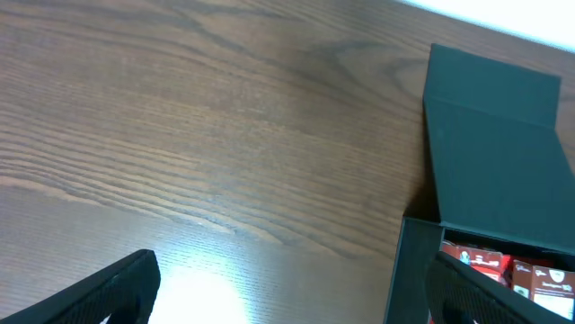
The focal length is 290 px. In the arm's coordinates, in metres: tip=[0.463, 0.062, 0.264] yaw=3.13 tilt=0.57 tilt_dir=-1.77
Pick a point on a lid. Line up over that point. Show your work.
Lid: pixel (501, 170)
Where the gripper would land: (262, 211)
Gap right in the image ≈ 0.289 m
Gap up in the image ≈ 0.053 m
Image right, in the arm's axes = (cos(yaw), sin(yaw)) = (cos(3.13), sin(3.13)) = (-1.000, 0.012)
Image up, in the arm's axes = (-sin(yaw), cos(yaw)) = (-0.012, -1.000)
Move = gap right · image right + gap up · image up = 0.289 · (-1.000, 0.012) + 0.053 · (-0.012, -1.000) = (-0.290, -0.050) m
Goal = tip + move = (0.463, 0.062) + (-0.290, -0.050) = (0.173, 0.012) m
Distance to move = √((-0.290)² + (-0.050)²) = 0.294 m
Lined up before the move (within 0.02 m)? 0.294 ≥ 0.02, so no
